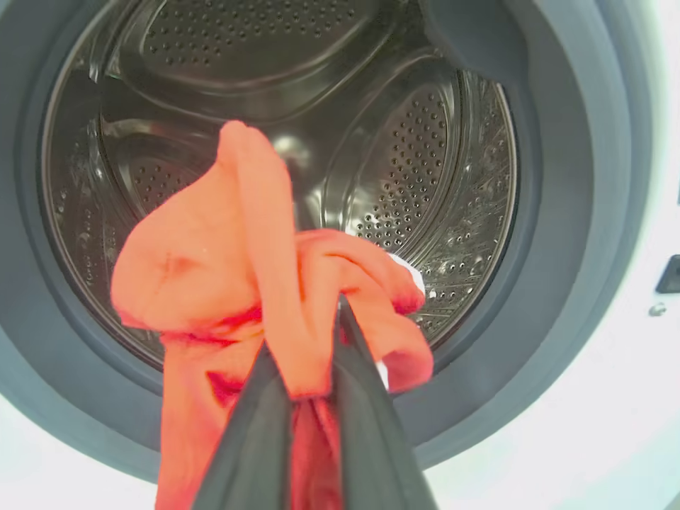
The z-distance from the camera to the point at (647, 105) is 13 cm.
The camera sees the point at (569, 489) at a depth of 22 cm.
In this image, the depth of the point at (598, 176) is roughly 14 cm.
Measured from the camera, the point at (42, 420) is 17 cm away.
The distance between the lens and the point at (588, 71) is 12 cm.
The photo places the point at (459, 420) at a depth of 21 cm.
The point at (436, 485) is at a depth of 23 cm.
